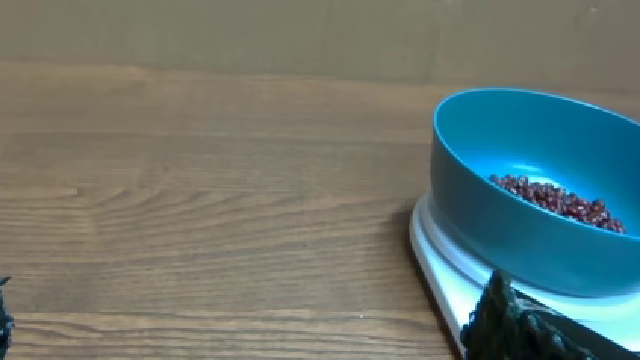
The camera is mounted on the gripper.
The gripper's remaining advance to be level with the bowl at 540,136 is 0.27 m.
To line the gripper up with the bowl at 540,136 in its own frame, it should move 0.23 m to the right and 0.10 m down.
